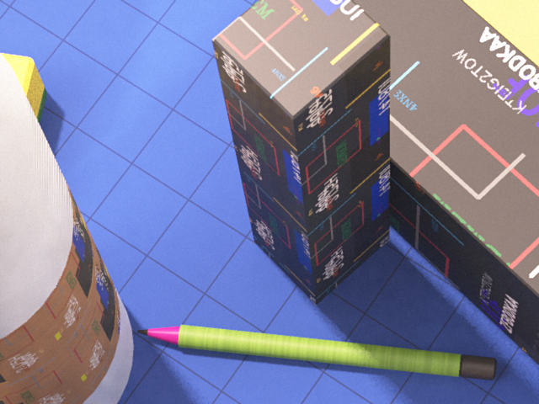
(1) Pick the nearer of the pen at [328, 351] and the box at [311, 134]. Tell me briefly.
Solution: It's the box.
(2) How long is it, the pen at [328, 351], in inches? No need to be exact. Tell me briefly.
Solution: That's around 6 in.
